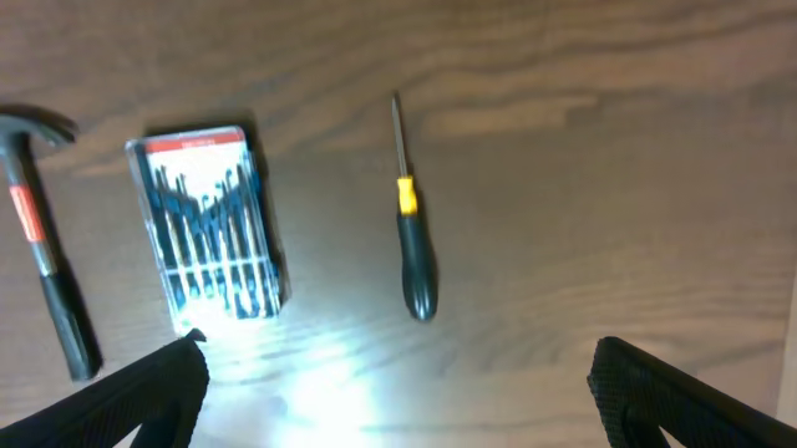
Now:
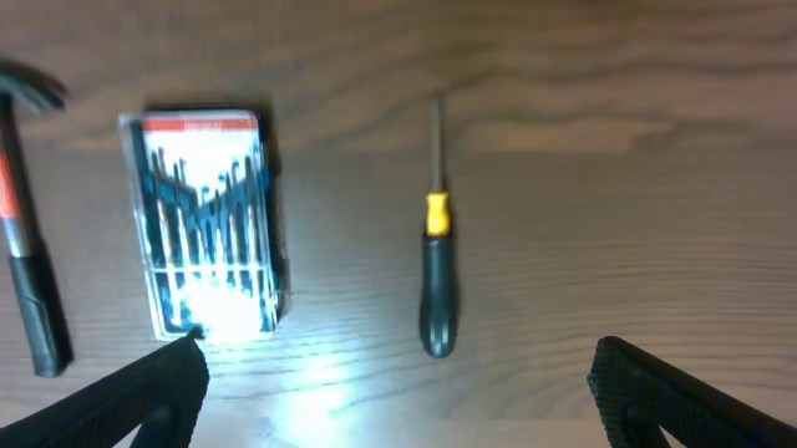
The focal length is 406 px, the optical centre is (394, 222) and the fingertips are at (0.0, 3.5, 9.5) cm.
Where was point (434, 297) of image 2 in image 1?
[414, 269]
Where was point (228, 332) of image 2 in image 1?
[237, 322]
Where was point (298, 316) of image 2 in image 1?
[298, 300]
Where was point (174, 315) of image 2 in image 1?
[189, 311]
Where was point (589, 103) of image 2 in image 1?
[525, 87]
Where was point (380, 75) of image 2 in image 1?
[344, 82]
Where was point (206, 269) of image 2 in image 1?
[212, 267]
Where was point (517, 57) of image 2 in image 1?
[458, 55]
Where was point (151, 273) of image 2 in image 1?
[165, 275]
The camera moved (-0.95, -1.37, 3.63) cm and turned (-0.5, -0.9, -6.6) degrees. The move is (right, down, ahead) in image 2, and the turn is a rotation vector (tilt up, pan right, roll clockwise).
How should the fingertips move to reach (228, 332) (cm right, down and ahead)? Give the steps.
Same point in image 1: (237, 322)
Lens distortion: small
Corrected for the turn = (237, 322) rotated by (0.5, 0.9, 6.6) degrees = (234, 299)
Disparity in y = 299 - 332 = -33 px
Pixels from centre = 299 - 222 = 77 px
Depth = (focal length * move down - pixels from centre * move ahead) / disparity = (406 * (-1.37) - 77 * 3.63) / (-33) = (-556.22 - 279.51) / (-33) = -835.73 / (-33) = 25.3 cm
Right of the camera ~ -10.5 cm
Down from the camera ~ 7.0 cm
From the fingertips = (right, down, depth) - fingertips = (-10.5, 7.0, 25.3) - (0.0, 3.5, 9.5) = (-10.5, 3.5, 15.8) cm
Is that point where the fingertips would close? no
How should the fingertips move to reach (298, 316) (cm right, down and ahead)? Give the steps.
Same point in image 1: (298, 300)
Lens distortion: small
Corrected for the turn = (298, 300) rotated by (0.5, 0.9, 6.6) degrees = (297, 285)
Disparity in y = 285 - 316 = -31 px
Pixels from centre = 285 - 222 = 63 px
Depth = (focal length * move down - pixels from centre * move ahead) / disparity = (406 * (-1.37) - 63 * 3.63) / (-31) = (-556.22 - 228.69) / (-31) = -784.91 / (-31) = 25.3 cm
Right of the camera = (x - centre x) * depth / focal length = (298 - 394) * 25.3 / 406 = -6.0 cm
Down from the camera = (y - centre y) * depth / focal length = (316 - 222) * 25.3 / 406 = 5.9 cm
From the fingertips = (right, down, depth) - fingertips = (-6.0, 5.9, 25.3) - (0.0, 3.5, 9.5) = (-6.0, 2.4, 15.8) cm
Is that point where the fingertips would close? no
